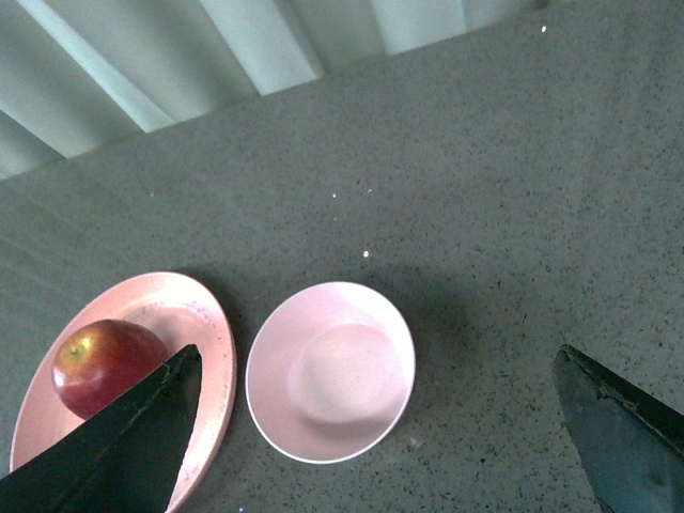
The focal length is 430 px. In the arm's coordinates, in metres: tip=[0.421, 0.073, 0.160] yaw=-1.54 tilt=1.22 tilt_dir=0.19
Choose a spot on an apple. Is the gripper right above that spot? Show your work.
Apple: at (102, 364)
Where the gripper would land: (482, 497)
Error right in the picture ~ -0.254 m
Error up in the picture ~ 0.088 m
Picture right, in the arm's axes = (cos(yaw), sin(yaw)) = (cos(-1.54), sin(-1.54)) = (0.031, -1.000)
Picture up, in the arm's axes = (-sin(yaw), cos(yaw)) = (1.000, 0.031)
Move = error right * picture right + error up * picture up = -0.254 * (0.031, -1.000) + 0.088 * (1.000, 0.031) = (0.080, 0.257) m
New position = tip + move = (0.421, 0.073) + (0.080, 0.257) = (0.501, 0.330) m
Distance to move = sqrt(0.080**2 + 0.257**2) = 0.269 m
Lined up (within 0.02 m)? 0.269 >= 0.02, so no
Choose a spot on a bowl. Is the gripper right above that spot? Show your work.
Bowl: at (332, 370)
Where the gripper would land: (482, 497)
Error right in the picture ~ -0.092 m
Error up in the picture ~ 0.089 m
Picture right, in the arm's axes = (cos(yaw), sin(yaw)) = (cos(-1.54), sin(-1.54)) = (0.031, -1.000)
Picture up, in the arm's axes = (-sin(yaw), cos(yaw)) = (1.000, 0.031)
Move = error right * picture right + error up * picture up = -0.092 * (0.031, -1.000) + 0.089 * (1.000, 0.031) = (0.086, 0.095) m
New position = tip + move = (0.421, 0.073) + (0.086, 0.095) = (0.507, 0.168) m
Distance to move = sqrt(0.086**2 + 0.095**2) = 0.128 m
Lined up (within 0.02 m)? 0.128 >= 0.02, so no
